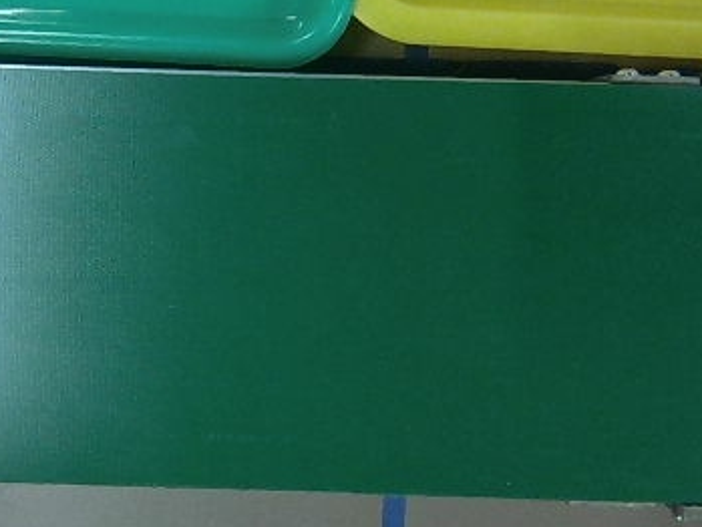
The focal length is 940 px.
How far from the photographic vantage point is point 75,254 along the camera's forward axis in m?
0.331

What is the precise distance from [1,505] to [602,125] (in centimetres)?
30.0

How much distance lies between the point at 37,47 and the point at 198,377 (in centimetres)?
14.3

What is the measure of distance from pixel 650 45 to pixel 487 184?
9.6cm

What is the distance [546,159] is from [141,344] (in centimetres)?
15.9

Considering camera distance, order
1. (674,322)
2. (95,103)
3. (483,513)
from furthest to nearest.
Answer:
(483,513), (674,322), (95,103)

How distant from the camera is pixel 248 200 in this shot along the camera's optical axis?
0.331m

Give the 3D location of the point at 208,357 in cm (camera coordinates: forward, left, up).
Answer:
(33.8, 5.2, -3.4)

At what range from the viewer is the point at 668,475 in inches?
13.80

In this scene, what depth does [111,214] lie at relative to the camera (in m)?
0.329

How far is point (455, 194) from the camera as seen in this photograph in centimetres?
33.3

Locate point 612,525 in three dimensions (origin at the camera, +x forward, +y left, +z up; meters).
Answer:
(0.425, -0.116, -0.116)

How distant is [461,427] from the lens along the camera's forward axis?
1.132 feet

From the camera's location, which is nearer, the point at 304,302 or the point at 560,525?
the point at 304,302

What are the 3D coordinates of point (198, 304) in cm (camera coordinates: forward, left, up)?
(33.5, 5.5, -1.5)

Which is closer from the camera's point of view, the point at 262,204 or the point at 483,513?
the point at 262,204

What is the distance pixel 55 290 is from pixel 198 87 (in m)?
0.089

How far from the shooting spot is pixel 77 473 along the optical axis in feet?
1.119

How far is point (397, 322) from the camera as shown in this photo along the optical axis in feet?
1.112

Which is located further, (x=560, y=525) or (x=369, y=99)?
(x=560, y=525)

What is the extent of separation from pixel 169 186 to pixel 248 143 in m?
0.032

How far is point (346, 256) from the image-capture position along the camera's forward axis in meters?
0.335

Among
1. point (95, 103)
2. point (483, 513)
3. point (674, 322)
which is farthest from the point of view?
point (483, 513)
